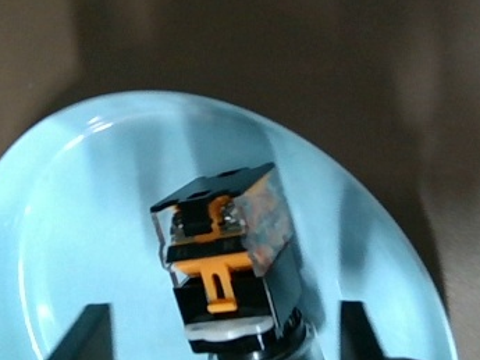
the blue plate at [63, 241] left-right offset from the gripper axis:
6.5 centimetres left
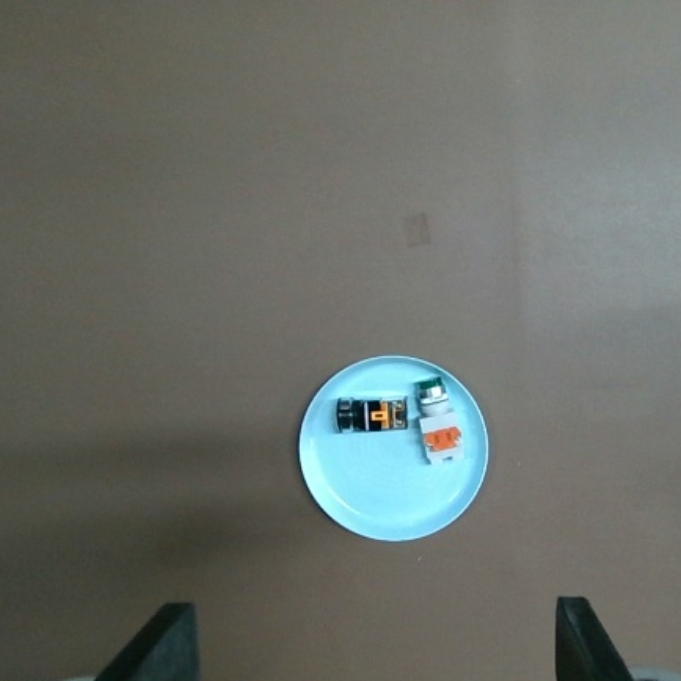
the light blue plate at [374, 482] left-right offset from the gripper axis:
3.6 centimetres left
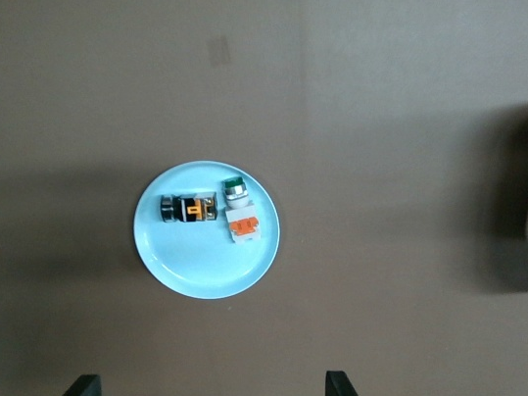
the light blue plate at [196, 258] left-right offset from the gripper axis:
4.9 centimetres left
